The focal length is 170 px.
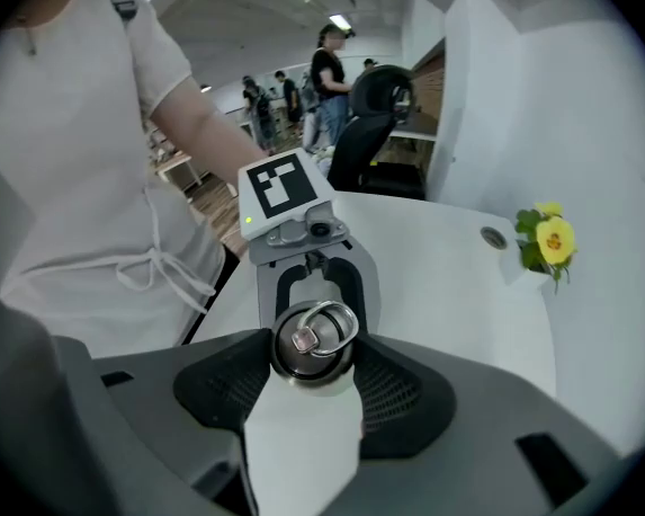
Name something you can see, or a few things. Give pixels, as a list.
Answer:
- metal ring (319, 330)

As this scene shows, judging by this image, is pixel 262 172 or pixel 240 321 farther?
pixel 240 321

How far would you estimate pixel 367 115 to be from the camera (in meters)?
0.356

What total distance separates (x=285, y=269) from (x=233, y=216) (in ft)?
6.119

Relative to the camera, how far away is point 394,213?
341 millimetres

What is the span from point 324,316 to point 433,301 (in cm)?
21.2

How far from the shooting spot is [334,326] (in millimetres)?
91

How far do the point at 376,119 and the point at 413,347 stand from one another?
51.9 cm

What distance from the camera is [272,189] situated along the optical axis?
13.5 cm

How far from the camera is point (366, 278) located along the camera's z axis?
0.517ft

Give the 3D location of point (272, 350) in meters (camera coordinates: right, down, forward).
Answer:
(-0.028, 0.054, 0.089)

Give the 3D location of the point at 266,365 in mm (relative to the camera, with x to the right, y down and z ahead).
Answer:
(-32, 63, 87)

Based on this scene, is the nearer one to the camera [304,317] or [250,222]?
[304,317]

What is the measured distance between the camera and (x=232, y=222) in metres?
1.637

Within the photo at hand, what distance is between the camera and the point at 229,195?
6.588 feet

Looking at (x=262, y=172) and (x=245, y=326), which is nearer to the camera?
(x=262, y=172)

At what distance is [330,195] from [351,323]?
10.6 centimetres

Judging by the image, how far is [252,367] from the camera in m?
0.074
